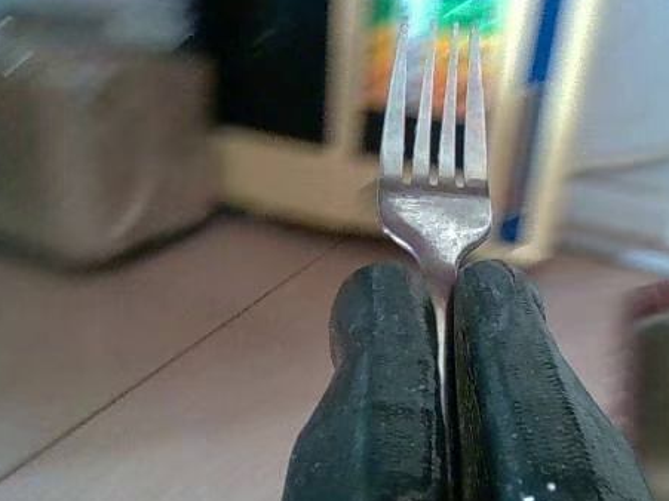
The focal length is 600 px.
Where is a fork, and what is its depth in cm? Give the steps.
Location: (433, 206)
Opposite edges: (379, 188), (487, 188)
Size in the image = 487 - 379 = 108 px
Real size ≈ 2.3 cm
Distance from the camera = focal length × real size / size in the image = 600 × 2.3 / 108 = 12.8 cm
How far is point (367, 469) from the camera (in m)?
0.057
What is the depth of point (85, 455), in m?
0.208
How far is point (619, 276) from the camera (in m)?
0.409
